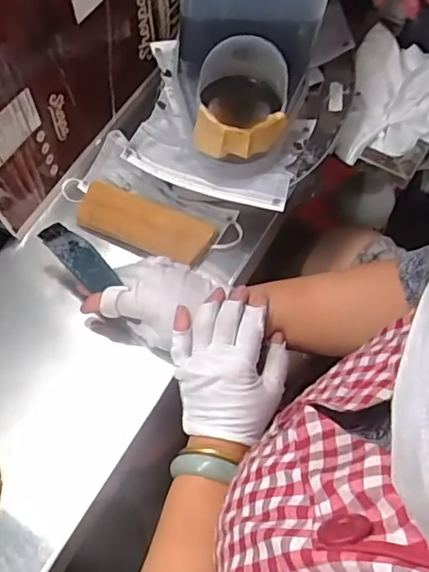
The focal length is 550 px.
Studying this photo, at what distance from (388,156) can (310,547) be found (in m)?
0.475

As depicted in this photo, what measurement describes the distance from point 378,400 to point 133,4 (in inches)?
18.66

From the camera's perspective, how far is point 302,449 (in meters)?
0.318

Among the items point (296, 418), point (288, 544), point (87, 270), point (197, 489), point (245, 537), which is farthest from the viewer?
point (87, 270)

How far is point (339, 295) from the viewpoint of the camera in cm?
50.8

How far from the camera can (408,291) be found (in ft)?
1.582

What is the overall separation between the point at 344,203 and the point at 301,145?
0.918 feet

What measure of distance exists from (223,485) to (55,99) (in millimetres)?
398

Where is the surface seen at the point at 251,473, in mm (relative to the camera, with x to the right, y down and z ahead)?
(23, 121, 346)

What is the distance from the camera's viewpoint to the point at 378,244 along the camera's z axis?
2.231ft

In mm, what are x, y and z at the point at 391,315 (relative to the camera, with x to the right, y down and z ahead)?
(156, 28, 495)

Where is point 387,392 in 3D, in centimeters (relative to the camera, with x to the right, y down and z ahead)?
(10.5, 6.6, 33.9)

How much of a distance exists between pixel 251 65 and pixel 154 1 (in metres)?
0.156

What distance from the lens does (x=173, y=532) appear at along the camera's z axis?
1.327 feet

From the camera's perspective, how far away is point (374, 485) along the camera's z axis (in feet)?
0.809

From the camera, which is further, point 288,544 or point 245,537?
point 245,537

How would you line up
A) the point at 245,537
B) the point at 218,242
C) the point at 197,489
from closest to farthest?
the point at 245,537, the point at 197,489, the point at 218,242

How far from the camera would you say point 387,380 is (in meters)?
0.350

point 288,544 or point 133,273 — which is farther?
point 133,273

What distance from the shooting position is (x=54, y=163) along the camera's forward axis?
60.0 cm

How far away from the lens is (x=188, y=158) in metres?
0.556

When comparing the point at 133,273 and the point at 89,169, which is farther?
the point at 89,169

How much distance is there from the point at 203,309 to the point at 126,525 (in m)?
0.415
